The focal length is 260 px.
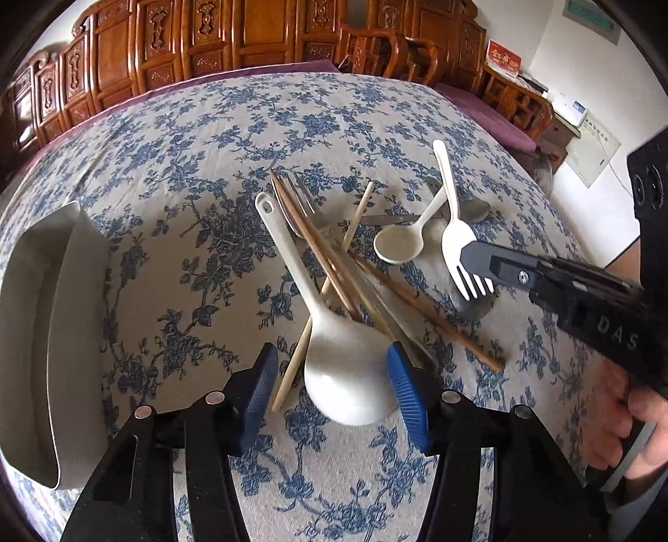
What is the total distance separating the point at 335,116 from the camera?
0.298 meters

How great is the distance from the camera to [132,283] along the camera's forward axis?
0.493 ft

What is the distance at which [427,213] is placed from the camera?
21.0 cm

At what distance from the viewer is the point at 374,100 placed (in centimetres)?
35.3

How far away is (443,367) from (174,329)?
0.177m

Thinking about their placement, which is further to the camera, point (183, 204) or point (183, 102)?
point (183, 102)

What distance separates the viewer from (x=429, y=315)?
0.549 ft

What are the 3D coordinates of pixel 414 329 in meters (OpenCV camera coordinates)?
(0.054, 0.030, 0.163)

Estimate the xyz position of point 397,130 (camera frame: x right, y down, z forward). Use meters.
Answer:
(0.088, -0.211, 0.300)

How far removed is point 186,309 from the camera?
0.488 feet

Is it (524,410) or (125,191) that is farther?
(125,191)

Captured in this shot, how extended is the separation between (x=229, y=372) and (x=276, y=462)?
0.194 ft

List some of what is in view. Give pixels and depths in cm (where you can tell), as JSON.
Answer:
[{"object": "white ladle spoon", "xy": [334, 355], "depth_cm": 12.5}, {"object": "grey rectangular tray", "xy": [45, 333]}, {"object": "cream plastic fork", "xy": [457, 246], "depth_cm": 13.6}, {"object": "cream spoon", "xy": [400, 244], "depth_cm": 18.4}]

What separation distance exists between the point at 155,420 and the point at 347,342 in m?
0.095

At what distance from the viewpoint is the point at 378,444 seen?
0.410 feet

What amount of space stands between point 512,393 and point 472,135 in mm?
418

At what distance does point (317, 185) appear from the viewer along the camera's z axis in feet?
0.716

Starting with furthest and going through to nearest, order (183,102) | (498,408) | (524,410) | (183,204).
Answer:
(183,102), (183,204), (498,408), (524,410)
